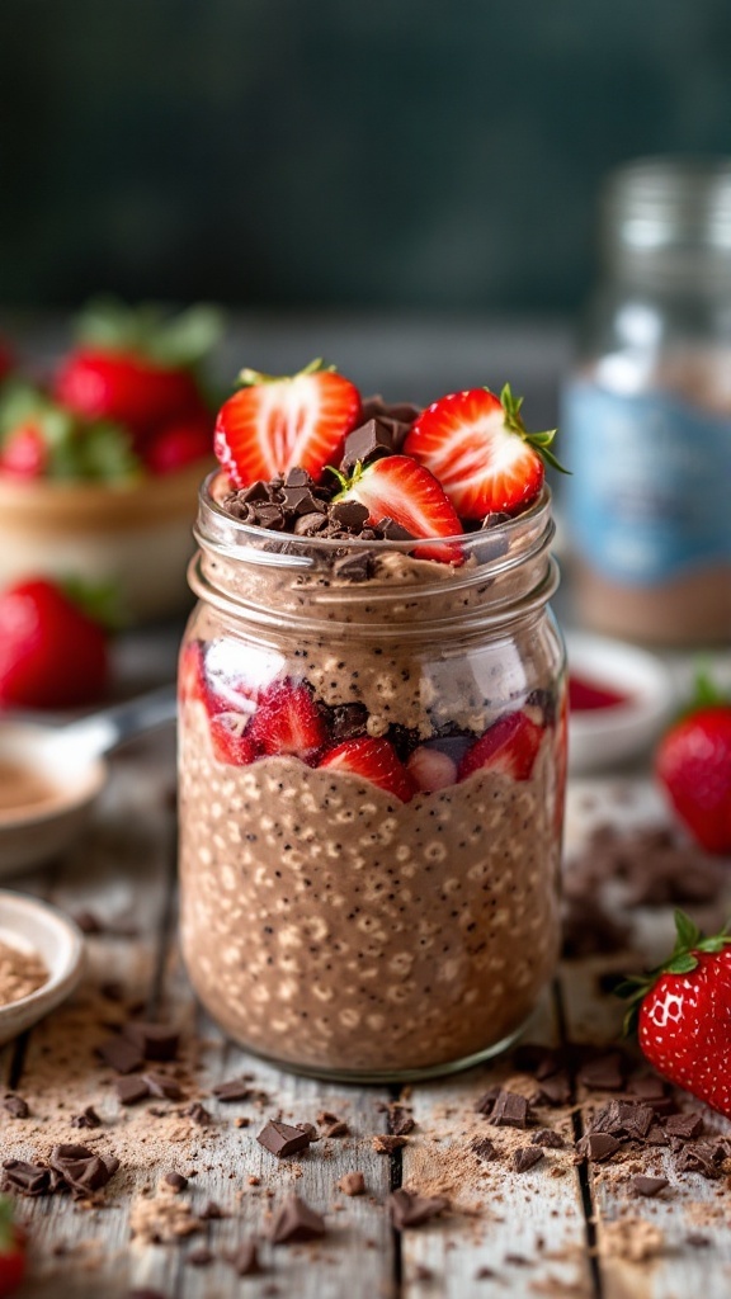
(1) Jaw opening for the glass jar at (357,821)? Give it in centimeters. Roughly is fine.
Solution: About 7 cm
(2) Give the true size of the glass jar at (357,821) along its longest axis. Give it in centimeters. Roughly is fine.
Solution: About 10 cm
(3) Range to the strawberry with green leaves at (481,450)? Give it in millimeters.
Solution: About 476 mm
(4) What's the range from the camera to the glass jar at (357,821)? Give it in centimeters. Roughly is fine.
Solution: About 47 cm
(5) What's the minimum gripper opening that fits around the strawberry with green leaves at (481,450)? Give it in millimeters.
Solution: About 27 mm
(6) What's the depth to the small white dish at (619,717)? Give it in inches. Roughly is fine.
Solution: About 26 in
